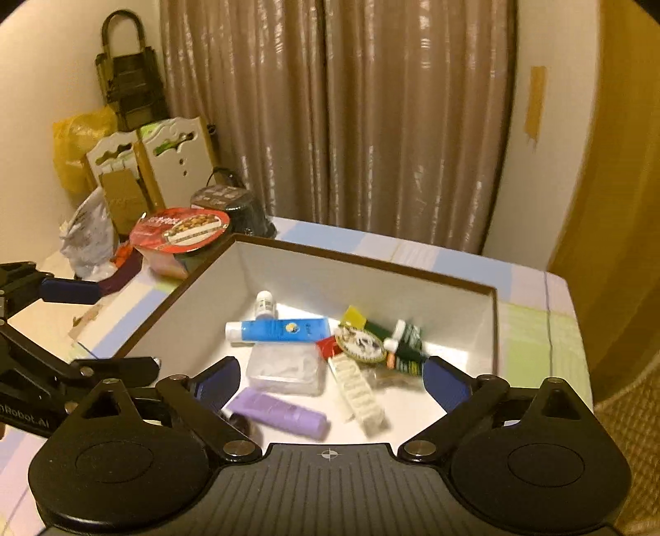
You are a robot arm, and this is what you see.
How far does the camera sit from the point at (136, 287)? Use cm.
50.0
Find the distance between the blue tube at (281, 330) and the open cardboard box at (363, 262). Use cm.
14.3
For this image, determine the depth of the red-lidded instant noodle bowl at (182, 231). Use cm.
46.4
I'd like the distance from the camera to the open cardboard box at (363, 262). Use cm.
35.3
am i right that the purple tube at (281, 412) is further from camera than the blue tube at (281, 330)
no
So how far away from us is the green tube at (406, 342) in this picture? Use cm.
35.7
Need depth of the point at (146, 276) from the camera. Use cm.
52.3
